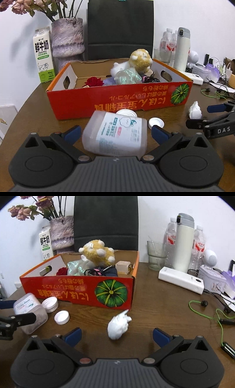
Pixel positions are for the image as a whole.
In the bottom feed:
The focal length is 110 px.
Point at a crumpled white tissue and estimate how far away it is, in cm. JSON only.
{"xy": [118, 326], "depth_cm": 15.5}
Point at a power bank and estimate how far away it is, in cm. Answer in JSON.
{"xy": [181, 281], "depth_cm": 28.0}
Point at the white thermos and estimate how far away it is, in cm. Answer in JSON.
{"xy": [183, 241], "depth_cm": 26.6}
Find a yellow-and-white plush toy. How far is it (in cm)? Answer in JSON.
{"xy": [97, 255], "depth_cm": 23.9}
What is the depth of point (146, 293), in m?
0.264
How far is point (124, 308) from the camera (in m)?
0.211
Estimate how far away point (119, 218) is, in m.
0.296
